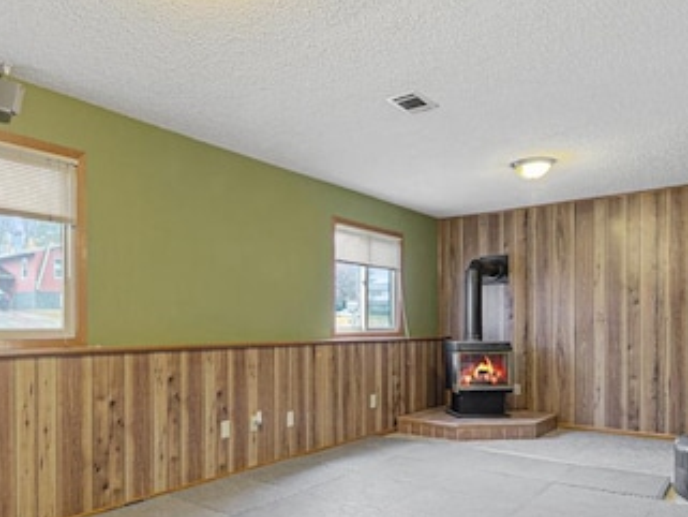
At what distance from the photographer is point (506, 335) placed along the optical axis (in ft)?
21.8

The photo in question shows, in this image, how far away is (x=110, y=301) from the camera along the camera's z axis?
11.2ft

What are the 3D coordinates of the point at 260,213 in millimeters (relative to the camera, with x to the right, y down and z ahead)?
(-705, -348, 4702)

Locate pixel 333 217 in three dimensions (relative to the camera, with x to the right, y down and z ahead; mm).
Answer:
(-125, -364, 5542)

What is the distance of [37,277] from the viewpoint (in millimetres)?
3132

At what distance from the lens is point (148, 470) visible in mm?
3470

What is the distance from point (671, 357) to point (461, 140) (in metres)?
3.25

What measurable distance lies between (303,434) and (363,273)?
1.96 meters

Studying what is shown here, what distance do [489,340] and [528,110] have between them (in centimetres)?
360

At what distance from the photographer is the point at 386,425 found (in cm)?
580

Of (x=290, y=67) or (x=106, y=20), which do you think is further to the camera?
(x=290, y=67)

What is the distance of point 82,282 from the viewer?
3.27 metres

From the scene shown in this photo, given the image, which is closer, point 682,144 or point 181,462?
point 181,462

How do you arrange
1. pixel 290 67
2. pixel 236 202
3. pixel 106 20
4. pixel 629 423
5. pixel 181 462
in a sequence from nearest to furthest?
pixel 106 20 → pixel 290 67 → pixel 181 462 → pixel 236 202 → pixel 629 423

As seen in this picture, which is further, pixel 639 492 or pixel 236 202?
pixel 236 202

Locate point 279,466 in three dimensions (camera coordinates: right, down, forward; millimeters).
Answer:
(-516, 1645, 4290)

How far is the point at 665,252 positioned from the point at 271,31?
477cm

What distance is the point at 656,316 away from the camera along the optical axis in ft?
19.0

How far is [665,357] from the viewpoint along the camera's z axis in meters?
5.70

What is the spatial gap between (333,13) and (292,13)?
0.57ft

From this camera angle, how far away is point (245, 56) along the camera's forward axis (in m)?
2.96

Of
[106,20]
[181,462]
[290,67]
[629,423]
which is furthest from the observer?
[629,423]

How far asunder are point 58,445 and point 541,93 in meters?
3.42
